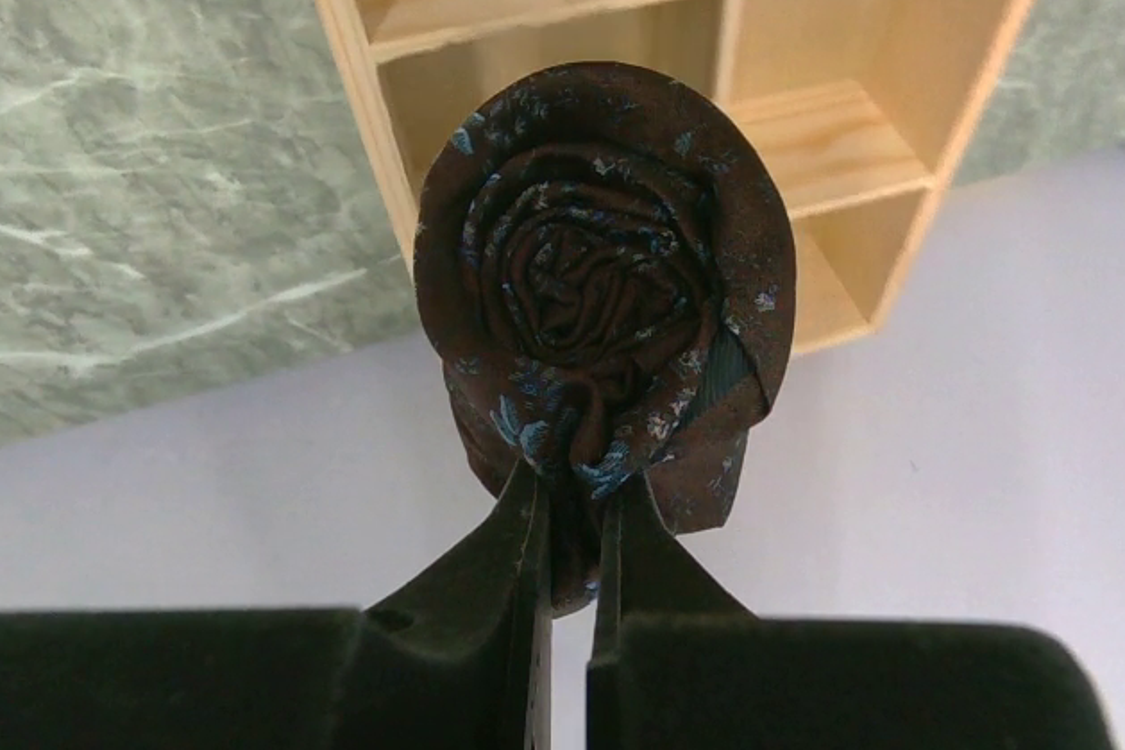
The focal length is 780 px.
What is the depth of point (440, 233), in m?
0.133
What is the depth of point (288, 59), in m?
0.195
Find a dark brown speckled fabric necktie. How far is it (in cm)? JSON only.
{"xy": [603, 265], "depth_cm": 12.9}
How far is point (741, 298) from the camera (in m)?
0.126
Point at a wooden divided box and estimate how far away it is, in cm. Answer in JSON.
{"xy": [845, 45], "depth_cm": 24.1}
